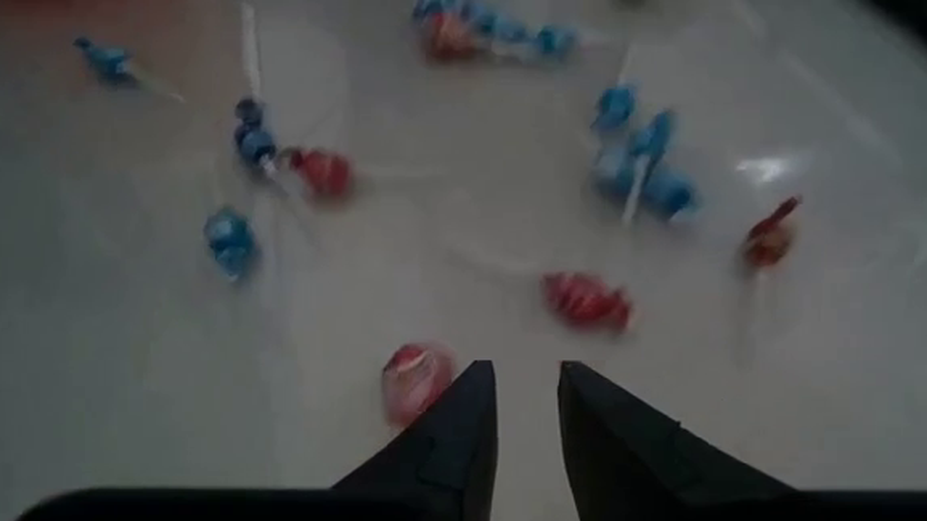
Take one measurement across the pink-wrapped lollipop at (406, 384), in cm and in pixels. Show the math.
Physical size ≈ 3.0 cm
Endpoints: (384, 407), (442, 349)
Size in the image = sqrt((442 - 384)^2 + (407 - 349)^2) = 82 px
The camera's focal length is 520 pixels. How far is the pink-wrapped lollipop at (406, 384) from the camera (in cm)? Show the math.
Depth = focal length * physical size / size in the image = 520 * 3.0 / 82 = 19.0 cm
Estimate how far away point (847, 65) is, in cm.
34.8
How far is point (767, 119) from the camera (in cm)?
31.4
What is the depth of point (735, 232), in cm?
26.3
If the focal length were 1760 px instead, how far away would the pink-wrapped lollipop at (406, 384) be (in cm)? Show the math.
Depth = focal length * physical size / size in the image = 1760 * 3.0 / 82 = 64.4 cm
